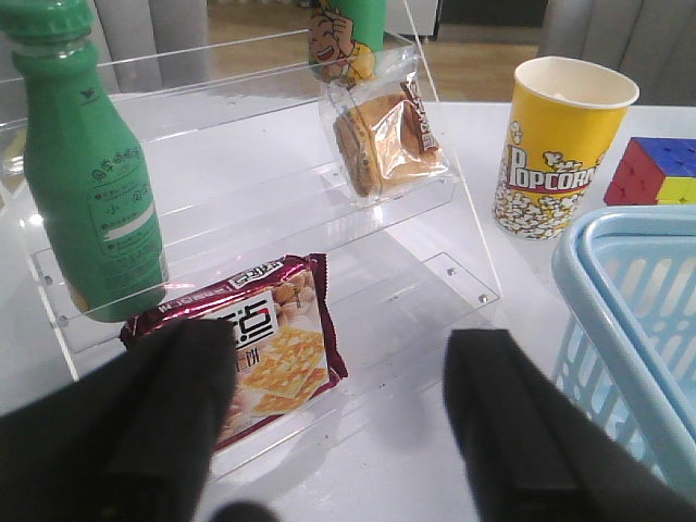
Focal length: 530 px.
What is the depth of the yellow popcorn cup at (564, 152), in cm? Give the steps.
True span ≈ 9.9 cm
Opposite edges: (509, 122), (595, 169)
Apparent span = sqrt((595 - 509)^2 + (169 - 122)^2) = 98 px
Depth = focal length * true span / apparent span = 530 * 9.9 / 98 = 53.5 cm
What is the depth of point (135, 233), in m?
0.334
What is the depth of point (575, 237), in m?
0.327
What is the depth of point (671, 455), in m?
0.226
